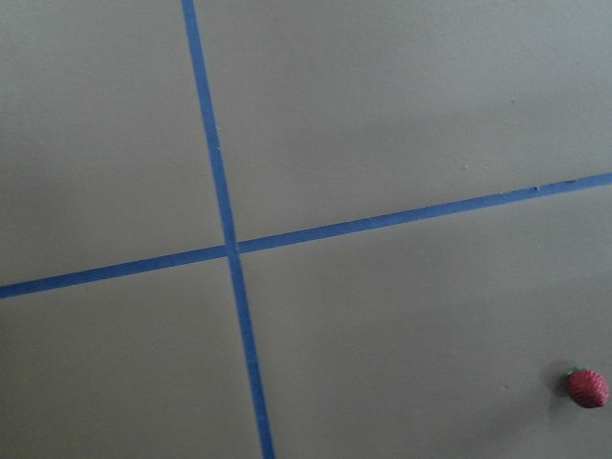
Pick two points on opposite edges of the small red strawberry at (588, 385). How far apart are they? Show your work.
Actual size ≈ 2.9 cm
Edge pixels: (588, 370), (588, 407)
Size in the image = 407 - 370 = 37 px
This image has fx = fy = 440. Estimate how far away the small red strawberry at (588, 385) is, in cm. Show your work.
Distance = focal length · actual size / size in the image = 440 · 2.9 / 37 = 34.5 cm
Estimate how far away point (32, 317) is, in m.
0.351
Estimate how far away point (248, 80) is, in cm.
36.9
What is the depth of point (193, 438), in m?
0.358
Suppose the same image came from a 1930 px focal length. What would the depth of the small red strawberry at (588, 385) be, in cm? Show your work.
Distance = focal length · actual size / size in the image = 1930 · 2.9 / 37 = 151.3 cm
